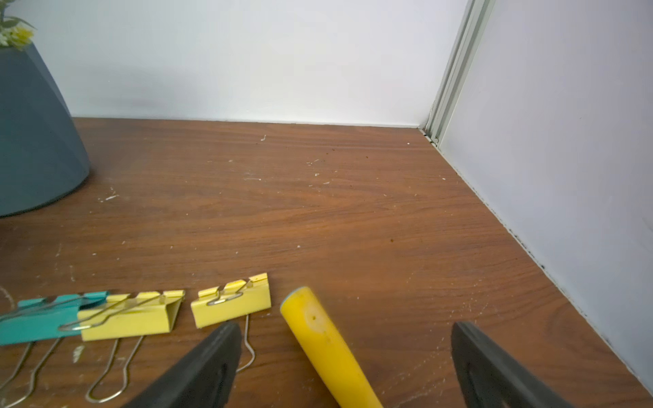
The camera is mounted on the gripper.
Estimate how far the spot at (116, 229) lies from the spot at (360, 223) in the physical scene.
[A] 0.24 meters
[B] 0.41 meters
A
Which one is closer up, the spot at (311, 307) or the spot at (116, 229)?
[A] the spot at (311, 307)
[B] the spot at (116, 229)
A
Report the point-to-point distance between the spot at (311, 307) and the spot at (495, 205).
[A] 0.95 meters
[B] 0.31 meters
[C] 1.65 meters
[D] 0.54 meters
B
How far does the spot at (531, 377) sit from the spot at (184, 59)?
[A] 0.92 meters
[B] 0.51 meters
B
